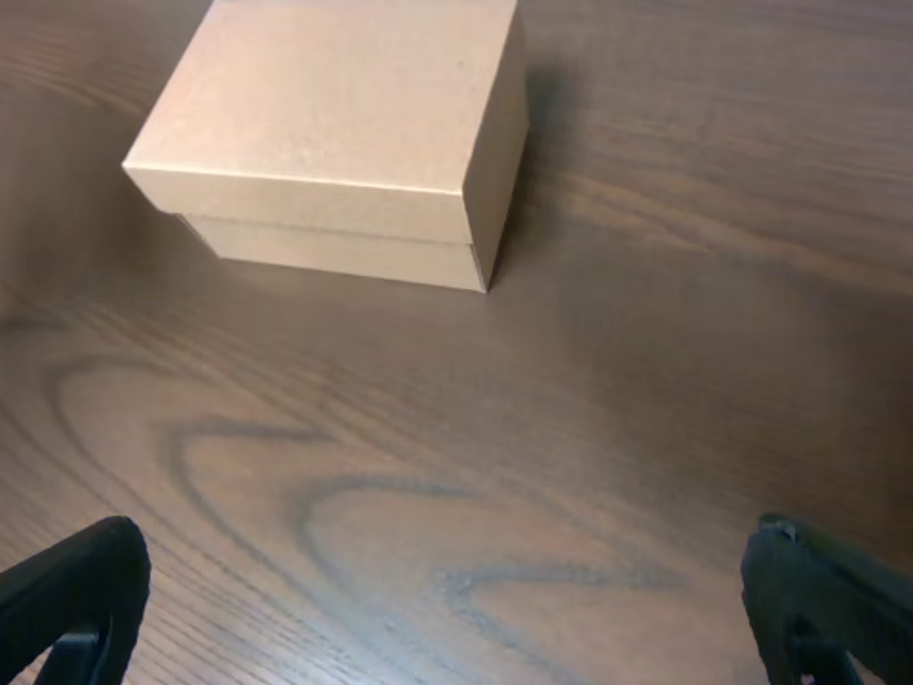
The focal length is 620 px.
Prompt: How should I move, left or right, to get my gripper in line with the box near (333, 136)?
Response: Left.

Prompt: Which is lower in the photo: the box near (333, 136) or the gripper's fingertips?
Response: The gripper's fingertips.

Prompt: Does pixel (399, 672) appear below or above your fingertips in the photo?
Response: Below.

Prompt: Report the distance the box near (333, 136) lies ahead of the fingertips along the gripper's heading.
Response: 25 centimeters.

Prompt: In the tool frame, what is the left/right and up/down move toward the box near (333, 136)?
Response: Left: 5 centimeters and up: 4 centimeters.

